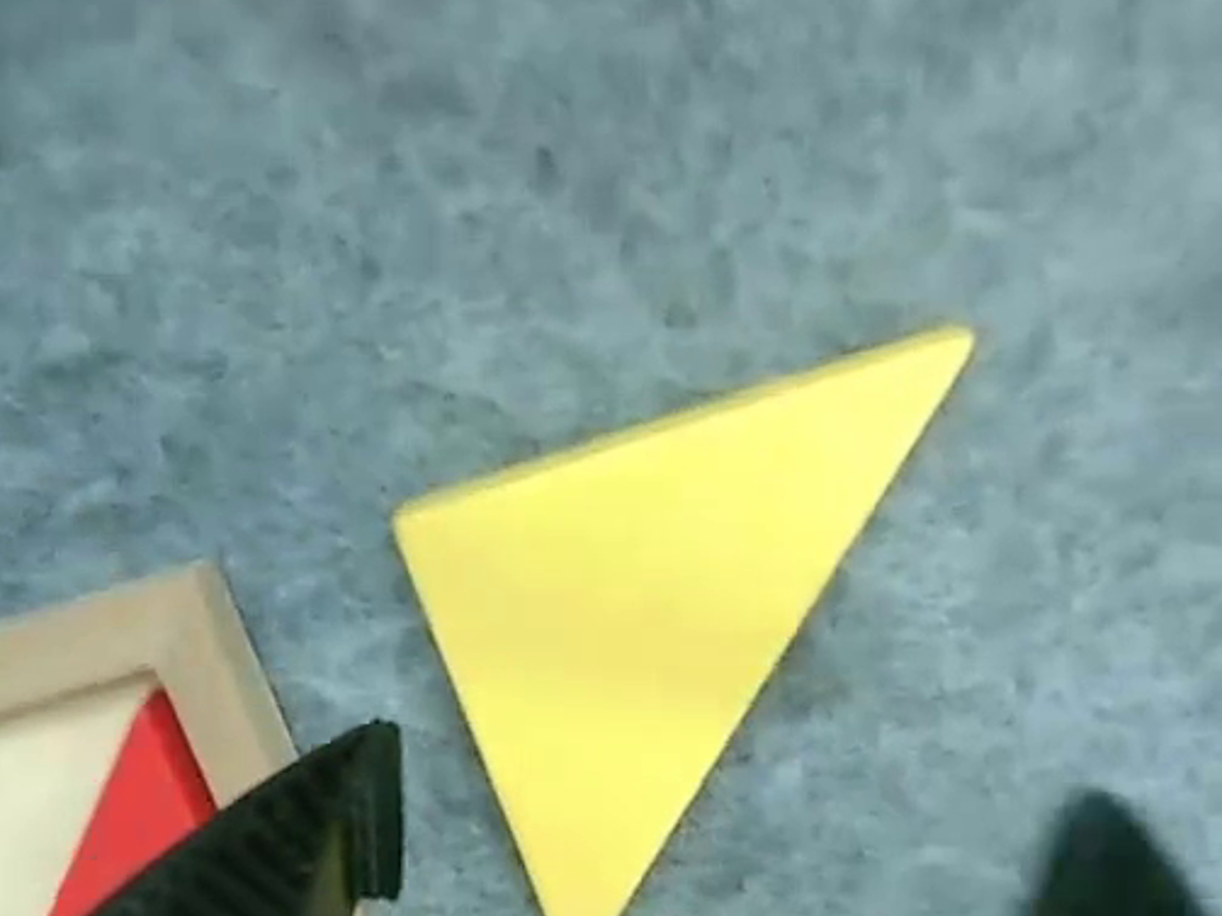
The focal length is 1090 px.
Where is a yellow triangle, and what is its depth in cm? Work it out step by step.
Position in the image: (669, 596)
Endpoints: (491, 476), (781, 658)
Span in pixels = √((781 - 491)² + (658 - 476)²) = 342 px
Actual span ≈ 4.2 cm
Depth = focal length · actual span / span in pixels = 1090 · 4.2 / 342 = 13.4 cm
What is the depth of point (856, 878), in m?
0.150
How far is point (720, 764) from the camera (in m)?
0.147
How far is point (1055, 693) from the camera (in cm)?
14.0
